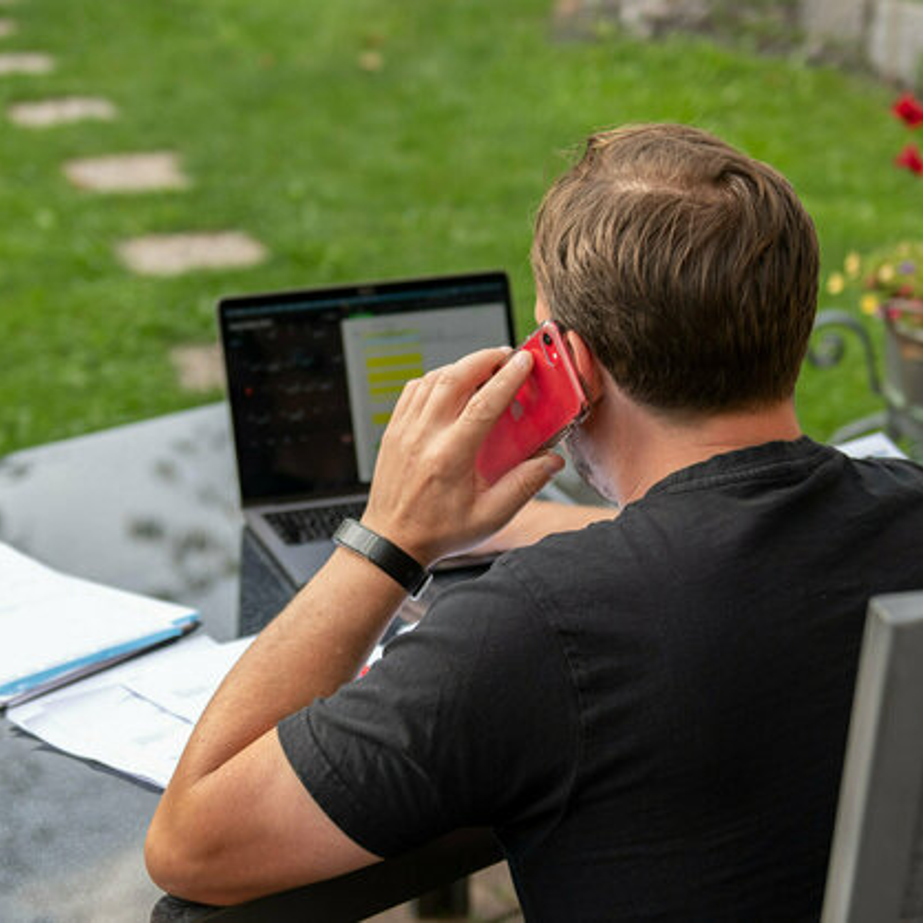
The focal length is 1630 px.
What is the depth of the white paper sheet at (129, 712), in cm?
179.5
